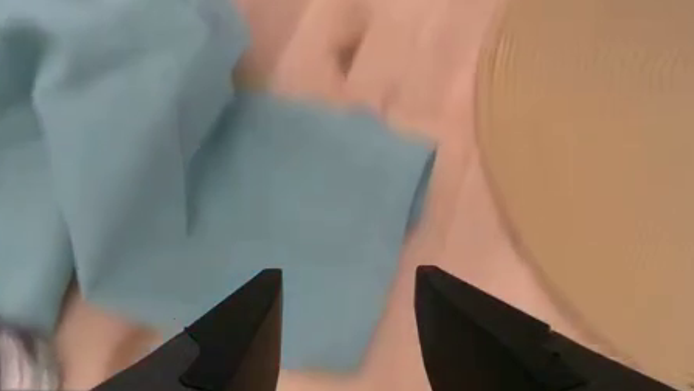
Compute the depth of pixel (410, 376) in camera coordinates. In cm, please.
25.1
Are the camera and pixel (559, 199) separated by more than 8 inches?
Yep
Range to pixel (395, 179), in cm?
29.0
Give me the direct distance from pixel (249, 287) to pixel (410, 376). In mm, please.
181
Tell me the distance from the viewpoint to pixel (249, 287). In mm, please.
92
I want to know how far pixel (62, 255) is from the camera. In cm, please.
25.0
